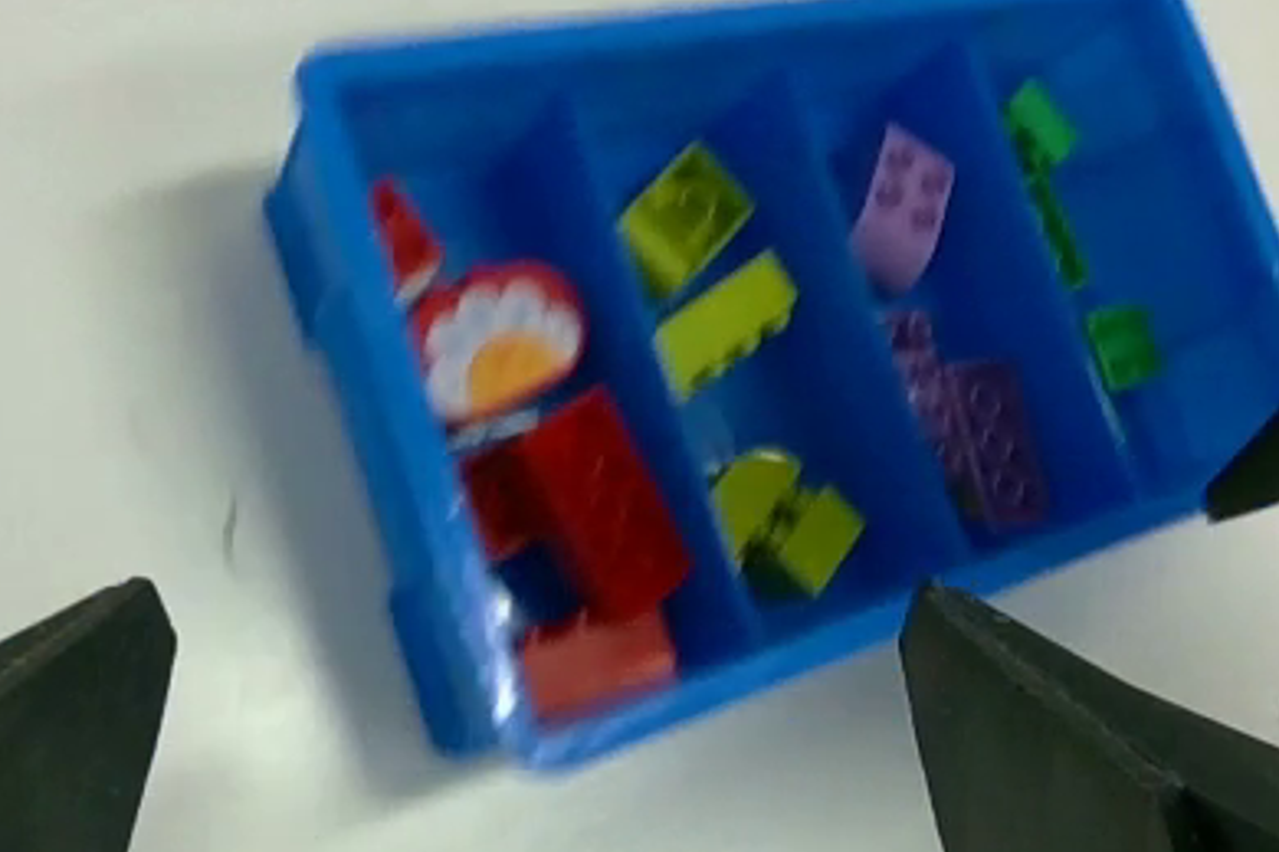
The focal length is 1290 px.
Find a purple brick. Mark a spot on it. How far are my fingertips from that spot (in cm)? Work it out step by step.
Where the fingertips would meet: pixel (531, 617), depth ~ 14.9 cm
Purple brick: pixel (900, 217), depth ~ 45.5 cm
Forward = object depth - fingertip depth = 45.5 - 14.9 = 30.6 cm
Right of the fingertips ~ 11.7 cm
Down from the fingertips ~ -10.3 cm
Straight-line distance = sqrt(forward**2 + right**2 + down**2) = sqrt(30.6**2 + 11.7**2 + (-10.3)**2) = 34.3 cm
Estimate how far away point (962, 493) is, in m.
0.463
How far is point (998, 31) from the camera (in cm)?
47.2
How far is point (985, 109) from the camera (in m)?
0.461
